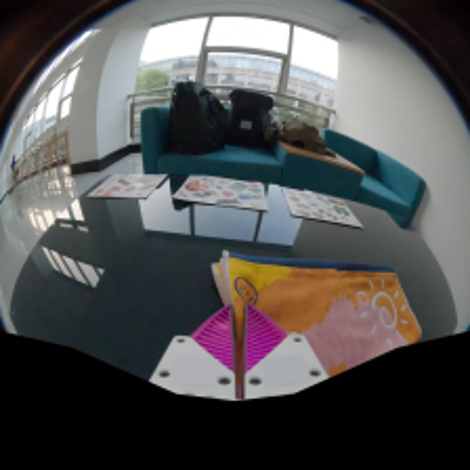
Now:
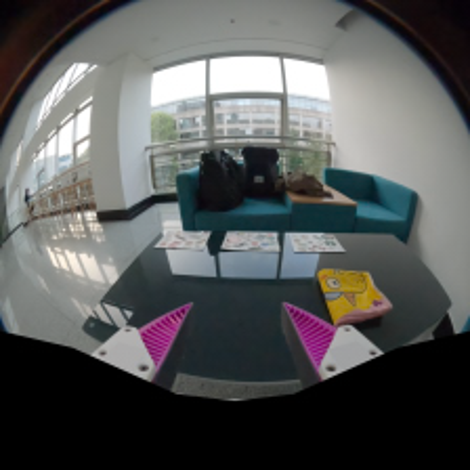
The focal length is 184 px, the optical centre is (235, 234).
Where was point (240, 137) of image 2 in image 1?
[231, 88]
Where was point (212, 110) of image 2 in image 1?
[206, 61]
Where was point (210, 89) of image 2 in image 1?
[207, 42]
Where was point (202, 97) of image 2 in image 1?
[197, 49]
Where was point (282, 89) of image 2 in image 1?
[286, 51]
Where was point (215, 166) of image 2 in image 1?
[191, 99]
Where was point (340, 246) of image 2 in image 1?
[355, 218]
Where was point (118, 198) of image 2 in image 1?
[91, 148]
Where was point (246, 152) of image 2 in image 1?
[235, 94]
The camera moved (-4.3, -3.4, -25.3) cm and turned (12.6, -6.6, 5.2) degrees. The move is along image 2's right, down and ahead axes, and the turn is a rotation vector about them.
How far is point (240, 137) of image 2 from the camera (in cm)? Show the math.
In image 1: (231, 88)
Lens distortion: too large to triangulate
Depth ≈ 277.8 cm
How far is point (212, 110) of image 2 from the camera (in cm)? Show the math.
In image 1: (206, 61)
Lens distortion: too large to triangulate
Depth ≈ 265.1 cm
